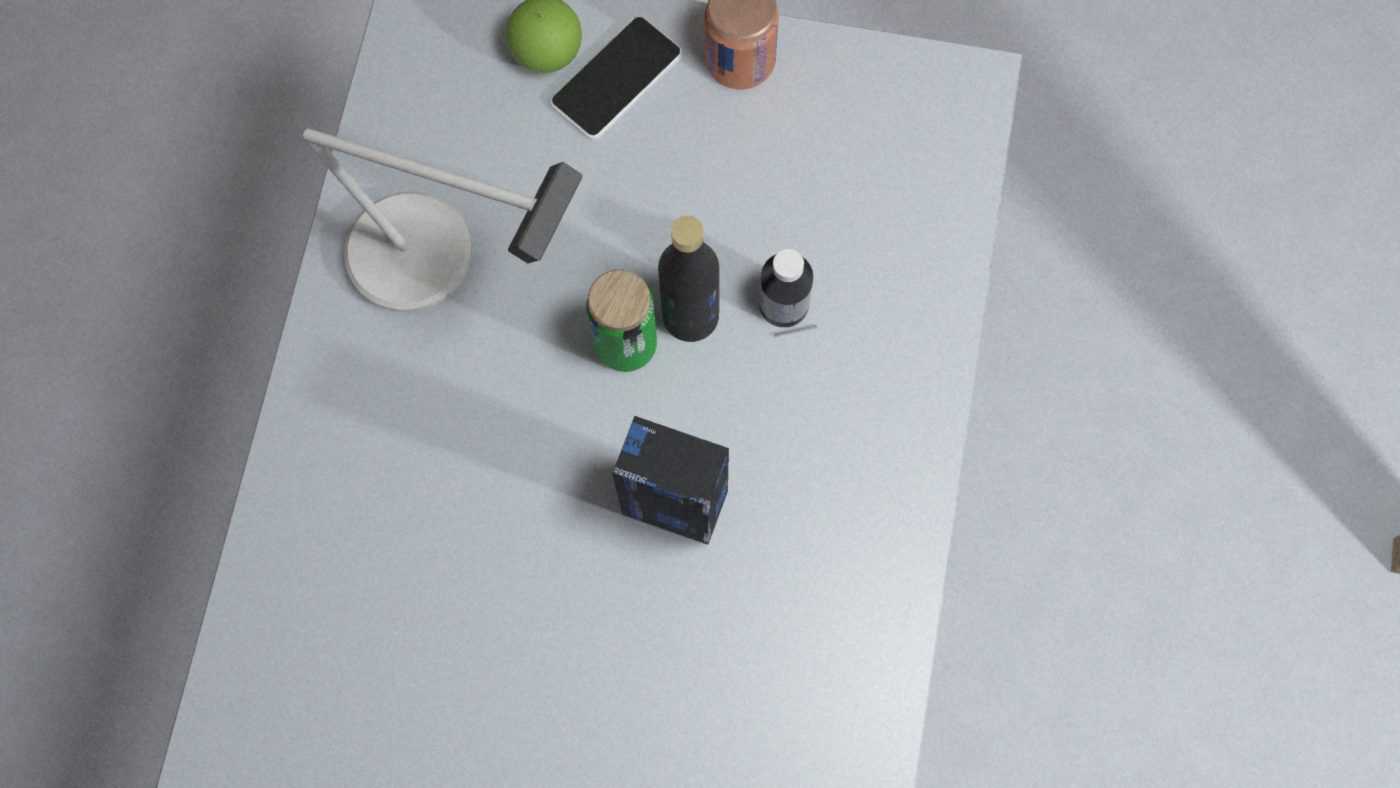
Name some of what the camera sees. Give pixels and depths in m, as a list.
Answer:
- box (671, 479): 1.518 m
- bottle (689, 282): 1.589 m

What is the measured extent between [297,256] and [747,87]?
1085 millimetres

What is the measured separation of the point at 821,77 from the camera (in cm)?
182.7

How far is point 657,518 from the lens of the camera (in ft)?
5.375

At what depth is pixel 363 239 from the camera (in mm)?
1756

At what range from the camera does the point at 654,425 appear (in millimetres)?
1533

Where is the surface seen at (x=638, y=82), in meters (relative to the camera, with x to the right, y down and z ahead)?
(-0.068, -0.342, 1.818)

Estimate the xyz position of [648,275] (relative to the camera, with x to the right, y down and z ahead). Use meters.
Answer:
(-0.055, -0.126, 1.760)

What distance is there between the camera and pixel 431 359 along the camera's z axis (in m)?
1.735

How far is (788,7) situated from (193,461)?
1.211 m

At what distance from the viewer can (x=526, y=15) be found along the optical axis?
1.769 meters

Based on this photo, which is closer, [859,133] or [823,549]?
[823,549]

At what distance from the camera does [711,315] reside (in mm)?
1686

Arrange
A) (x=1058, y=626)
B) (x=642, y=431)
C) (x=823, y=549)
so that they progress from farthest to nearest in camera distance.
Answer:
(x=1058, y=626) > (x=823, y=549) > (x=642, y=431)

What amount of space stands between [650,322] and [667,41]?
0.378 meters

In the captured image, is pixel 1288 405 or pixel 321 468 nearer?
pixel 321 468

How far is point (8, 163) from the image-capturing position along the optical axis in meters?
2.691

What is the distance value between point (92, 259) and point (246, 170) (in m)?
0.280
